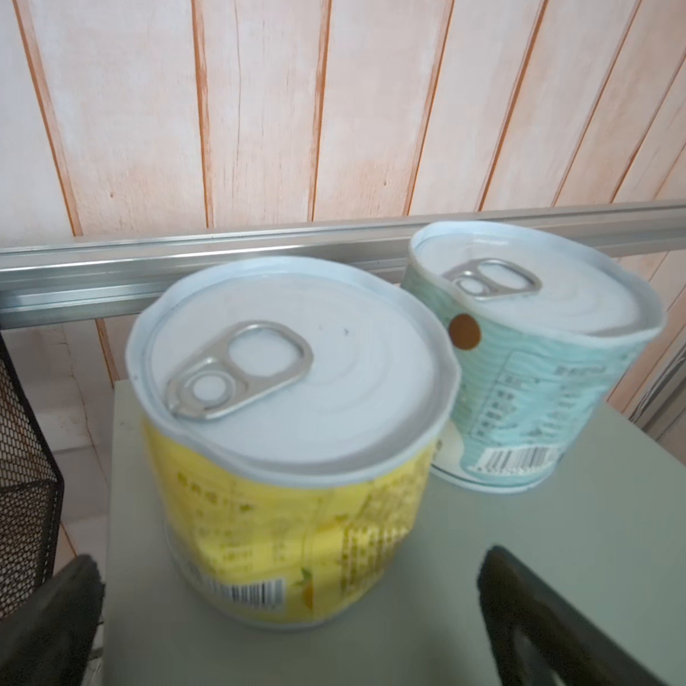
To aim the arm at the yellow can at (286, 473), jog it 0.000m to the right and 0.041m up.
